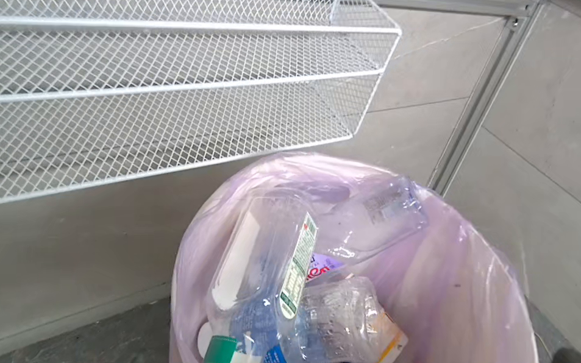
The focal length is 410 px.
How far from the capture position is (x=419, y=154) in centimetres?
79.7

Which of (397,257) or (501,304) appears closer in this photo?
(501,304)

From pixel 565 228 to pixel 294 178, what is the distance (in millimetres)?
590

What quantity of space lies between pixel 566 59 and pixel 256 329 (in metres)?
0.650

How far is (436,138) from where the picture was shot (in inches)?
31.18

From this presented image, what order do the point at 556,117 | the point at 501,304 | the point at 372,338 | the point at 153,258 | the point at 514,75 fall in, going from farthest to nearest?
the point at 514,75 > the point at 556,117 > the point at 153,258 > the point at 372,338 > the point at 501,304

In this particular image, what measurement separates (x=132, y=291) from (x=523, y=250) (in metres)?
0.694

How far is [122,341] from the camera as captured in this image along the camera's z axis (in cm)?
55.1

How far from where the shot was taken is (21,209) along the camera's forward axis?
0.457m

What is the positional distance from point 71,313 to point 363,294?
1.220 ft

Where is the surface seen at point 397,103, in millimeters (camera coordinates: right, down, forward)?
(182, -123, 658)

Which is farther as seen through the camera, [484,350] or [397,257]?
[397,257]

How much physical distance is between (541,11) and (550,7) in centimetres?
1.7

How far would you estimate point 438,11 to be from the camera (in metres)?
0.566

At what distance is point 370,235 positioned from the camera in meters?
0.429

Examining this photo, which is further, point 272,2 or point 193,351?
point 272,2

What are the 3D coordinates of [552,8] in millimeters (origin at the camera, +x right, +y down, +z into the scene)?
(452, -279, 626)

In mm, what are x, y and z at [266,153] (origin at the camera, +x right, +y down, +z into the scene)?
(-21, -27, 406)

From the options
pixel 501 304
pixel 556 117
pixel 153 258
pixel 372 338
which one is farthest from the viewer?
pixel 556 117

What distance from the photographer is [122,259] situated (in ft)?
1.846

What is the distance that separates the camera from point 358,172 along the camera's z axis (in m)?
0.394

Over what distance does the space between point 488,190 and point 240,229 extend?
640 mm

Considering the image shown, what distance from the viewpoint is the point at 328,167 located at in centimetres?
39.0
